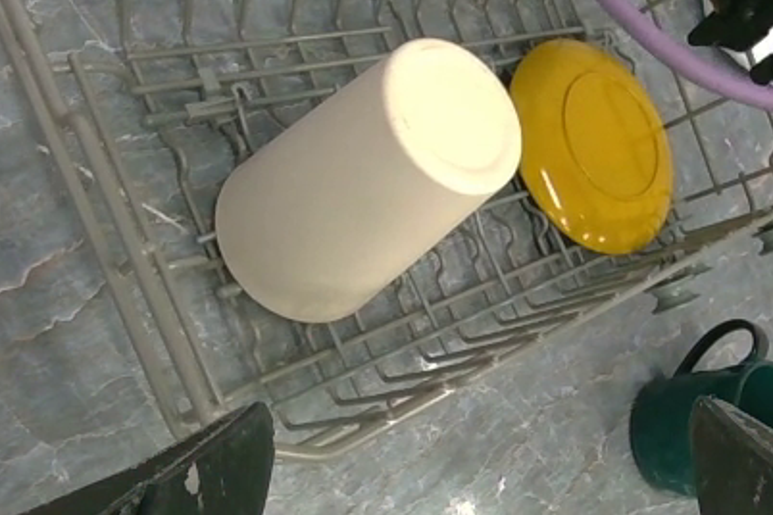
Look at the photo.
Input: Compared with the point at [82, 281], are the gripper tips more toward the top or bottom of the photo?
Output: Bottom
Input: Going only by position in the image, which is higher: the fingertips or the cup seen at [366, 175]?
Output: The cup seen at [366, 175]
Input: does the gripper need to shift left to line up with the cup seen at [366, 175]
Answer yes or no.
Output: Yes
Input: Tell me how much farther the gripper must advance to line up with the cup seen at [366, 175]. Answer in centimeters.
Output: 12.8 centimeters
